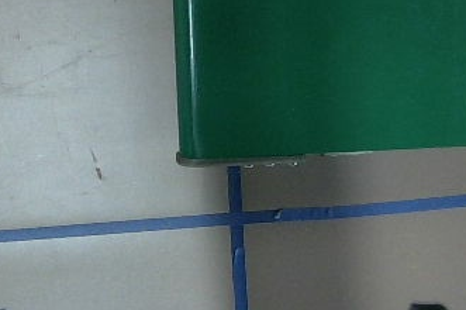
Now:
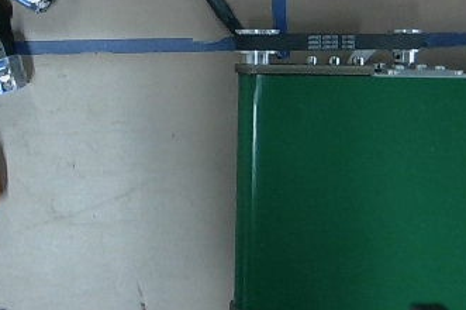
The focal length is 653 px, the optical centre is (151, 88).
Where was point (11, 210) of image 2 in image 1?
out of view
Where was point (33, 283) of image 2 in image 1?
out of view
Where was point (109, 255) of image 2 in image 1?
[61, 124]
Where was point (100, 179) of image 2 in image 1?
[46, 49]
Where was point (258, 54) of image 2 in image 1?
out of view
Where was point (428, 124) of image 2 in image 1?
out of view
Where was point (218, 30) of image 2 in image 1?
out of view
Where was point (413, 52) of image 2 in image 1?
out of view
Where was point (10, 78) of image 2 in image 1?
out of view
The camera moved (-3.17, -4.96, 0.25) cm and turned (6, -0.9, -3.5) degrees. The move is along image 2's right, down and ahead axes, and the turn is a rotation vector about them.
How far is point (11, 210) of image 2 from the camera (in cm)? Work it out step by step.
Match in image 1: out of view, so can't triangulate
Depth by eye ≈ 48.2 cm
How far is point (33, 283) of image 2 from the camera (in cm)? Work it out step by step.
Match in image 1: out of view, so can't triangulate
Depth by eye ≈ 48.7 cm
